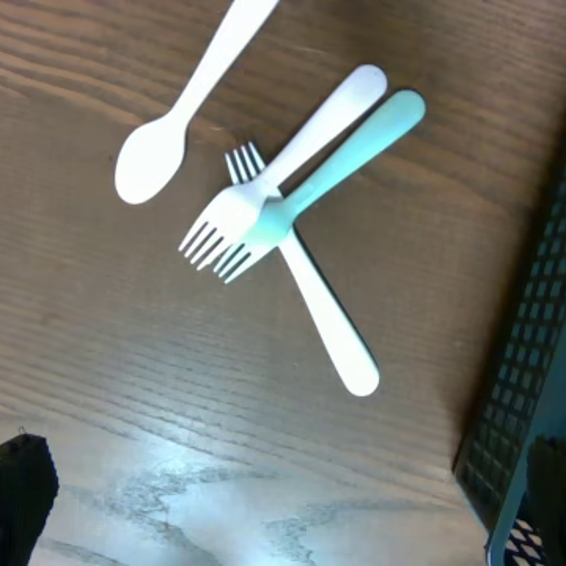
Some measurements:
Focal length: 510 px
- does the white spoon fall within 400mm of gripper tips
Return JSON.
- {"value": true}
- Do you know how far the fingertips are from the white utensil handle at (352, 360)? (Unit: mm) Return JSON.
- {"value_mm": 214}
